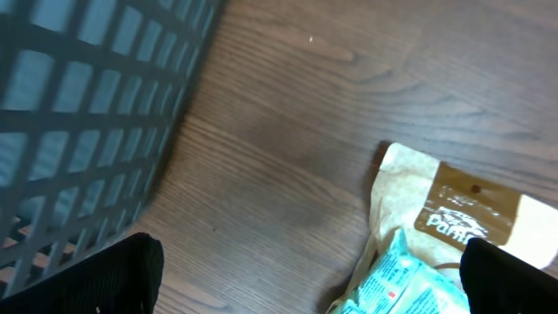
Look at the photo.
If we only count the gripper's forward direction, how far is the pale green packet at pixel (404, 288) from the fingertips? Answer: About 9.9 cm.
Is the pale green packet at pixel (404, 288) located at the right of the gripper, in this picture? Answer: Yes
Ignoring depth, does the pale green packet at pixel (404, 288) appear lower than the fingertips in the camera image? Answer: Yes.
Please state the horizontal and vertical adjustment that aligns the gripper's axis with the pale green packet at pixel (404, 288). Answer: Right 7.7 cm / down 14.0 cm.
